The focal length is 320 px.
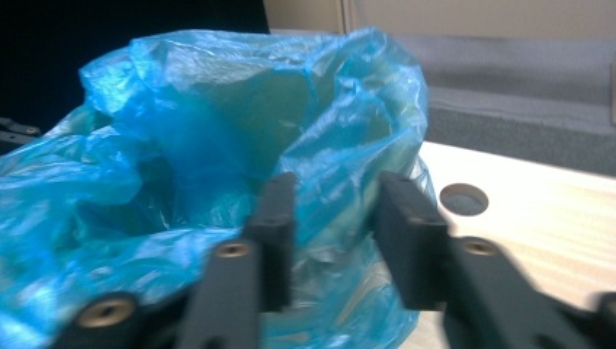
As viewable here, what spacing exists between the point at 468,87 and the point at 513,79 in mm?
228

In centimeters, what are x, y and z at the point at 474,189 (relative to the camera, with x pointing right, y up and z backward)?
(18.9, -1.7, -35.6)

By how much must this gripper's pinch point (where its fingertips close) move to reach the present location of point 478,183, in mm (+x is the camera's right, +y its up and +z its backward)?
(187, -4, -248)

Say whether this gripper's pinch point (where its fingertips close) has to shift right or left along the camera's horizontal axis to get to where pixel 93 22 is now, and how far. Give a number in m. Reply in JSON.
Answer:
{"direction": "left", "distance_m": 0.725}

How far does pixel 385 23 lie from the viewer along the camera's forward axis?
1.520 metres

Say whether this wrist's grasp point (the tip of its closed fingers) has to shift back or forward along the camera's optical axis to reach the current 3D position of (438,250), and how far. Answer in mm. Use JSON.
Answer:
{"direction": "back", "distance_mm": 41}

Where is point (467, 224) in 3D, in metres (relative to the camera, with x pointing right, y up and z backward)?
(0.165, -0.052, -0.324)

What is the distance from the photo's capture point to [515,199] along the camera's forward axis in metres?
0.335

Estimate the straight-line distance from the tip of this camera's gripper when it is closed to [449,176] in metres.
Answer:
0.309

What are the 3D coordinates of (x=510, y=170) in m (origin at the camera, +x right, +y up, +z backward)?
(0.237, 0.004, -0.366)

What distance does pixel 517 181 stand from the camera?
13.91 inches

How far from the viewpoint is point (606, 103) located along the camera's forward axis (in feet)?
4.401

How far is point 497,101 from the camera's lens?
1.490 m

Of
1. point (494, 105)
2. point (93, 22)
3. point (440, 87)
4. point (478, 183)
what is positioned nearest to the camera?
point (478, 183)

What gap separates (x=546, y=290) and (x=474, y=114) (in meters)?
1.367

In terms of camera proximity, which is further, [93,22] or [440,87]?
[440,87]

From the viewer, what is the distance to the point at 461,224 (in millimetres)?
326

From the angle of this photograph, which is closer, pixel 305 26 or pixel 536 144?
pixel 536 144

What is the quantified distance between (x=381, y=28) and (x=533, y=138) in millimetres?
844

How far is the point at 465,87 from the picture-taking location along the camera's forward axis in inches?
63.65

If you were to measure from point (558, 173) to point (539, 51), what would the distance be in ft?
6.050

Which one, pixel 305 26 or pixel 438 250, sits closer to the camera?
pixel 438 250

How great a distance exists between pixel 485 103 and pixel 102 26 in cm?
161.7

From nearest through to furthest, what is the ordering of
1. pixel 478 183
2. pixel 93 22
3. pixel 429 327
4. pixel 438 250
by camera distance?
pixel 438 250 → pixel 429 327 → pixel 478 183 → pixel 93 22

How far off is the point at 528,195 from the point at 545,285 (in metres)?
0.105

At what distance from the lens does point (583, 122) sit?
1288 mm

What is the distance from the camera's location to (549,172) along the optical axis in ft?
1.161
